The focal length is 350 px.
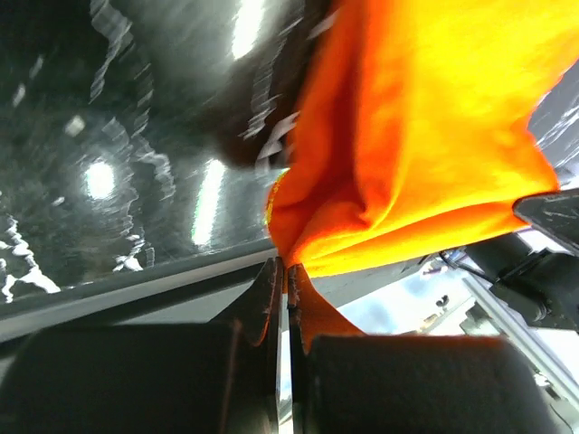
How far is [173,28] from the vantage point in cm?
9.2

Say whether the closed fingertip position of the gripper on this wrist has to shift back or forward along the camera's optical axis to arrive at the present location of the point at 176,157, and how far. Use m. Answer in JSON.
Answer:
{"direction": "back", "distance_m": 0.024}

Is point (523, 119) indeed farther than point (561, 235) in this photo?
No

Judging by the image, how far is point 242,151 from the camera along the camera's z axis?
0.14 metres

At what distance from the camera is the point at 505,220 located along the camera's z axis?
25.5cm

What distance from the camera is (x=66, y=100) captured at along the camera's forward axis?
91 millimetres

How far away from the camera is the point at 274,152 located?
0.15 m

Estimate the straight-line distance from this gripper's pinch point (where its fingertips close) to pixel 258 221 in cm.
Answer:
4.3

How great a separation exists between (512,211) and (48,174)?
280 mm

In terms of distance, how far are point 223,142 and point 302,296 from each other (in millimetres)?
66

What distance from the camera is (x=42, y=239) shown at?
0.12 meters

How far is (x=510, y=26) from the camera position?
6.65 inches

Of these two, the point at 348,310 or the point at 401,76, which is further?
the point at 348,310

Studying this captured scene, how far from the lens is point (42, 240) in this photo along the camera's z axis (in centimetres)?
11.9

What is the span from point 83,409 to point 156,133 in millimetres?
97

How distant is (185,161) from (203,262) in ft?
0.24

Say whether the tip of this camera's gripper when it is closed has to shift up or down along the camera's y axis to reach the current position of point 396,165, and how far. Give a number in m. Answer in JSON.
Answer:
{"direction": "up", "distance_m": 0.043}

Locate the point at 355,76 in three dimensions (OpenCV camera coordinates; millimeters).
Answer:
(25, -55, 135)

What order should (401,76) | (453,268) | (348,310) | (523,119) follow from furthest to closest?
(453,268) → (348,310) → (523,119) → (401,76)

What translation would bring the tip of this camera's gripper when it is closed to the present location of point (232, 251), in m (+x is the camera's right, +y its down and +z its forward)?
(-0.030, -0.002, 0.044)

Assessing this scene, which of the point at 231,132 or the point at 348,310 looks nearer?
the point at 231,132

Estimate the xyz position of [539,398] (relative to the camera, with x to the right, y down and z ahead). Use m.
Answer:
(0.022, 0.016, 0.031)

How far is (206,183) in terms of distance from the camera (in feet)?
0.47

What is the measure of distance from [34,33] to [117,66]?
0.059ft

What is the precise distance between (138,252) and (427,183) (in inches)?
5.99

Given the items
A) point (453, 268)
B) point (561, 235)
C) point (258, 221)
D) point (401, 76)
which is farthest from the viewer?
point (453, 268)

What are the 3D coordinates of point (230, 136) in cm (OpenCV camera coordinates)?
(-2.2, -3.1, 13.1)
